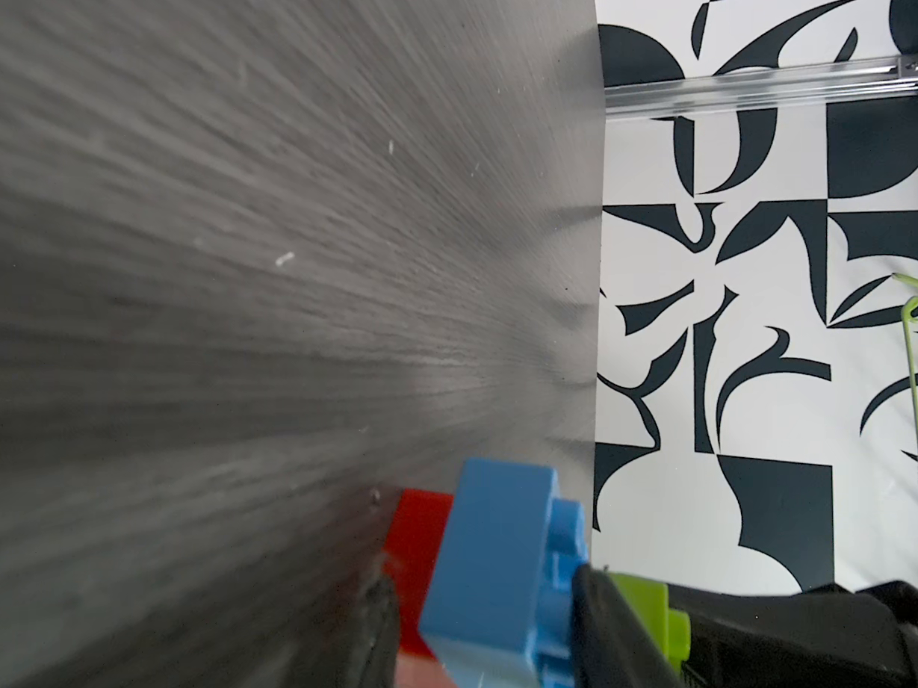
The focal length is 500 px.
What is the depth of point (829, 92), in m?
0.68
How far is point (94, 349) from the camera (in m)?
0.05
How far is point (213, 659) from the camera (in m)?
0.07
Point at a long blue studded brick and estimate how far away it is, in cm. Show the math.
Position in the image: (513, 544)
Endpoints: (428, 594), (571, 604)
Apparent size = sqrt((571 - 428)^2 + (604 - 594)^2) = 143 px
Physical size ≈ 2.4 cm
Depth = focal length * physical size / apparent size = 500 * 2.4 / 143 = 8.4 cm
